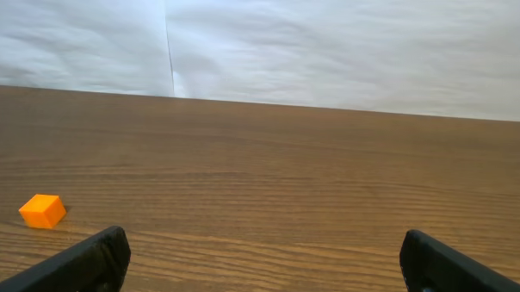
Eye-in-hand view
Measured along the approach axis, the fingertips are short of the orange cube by 0.160 m.
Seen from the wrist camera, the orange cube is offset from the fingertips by 0.241 m left.
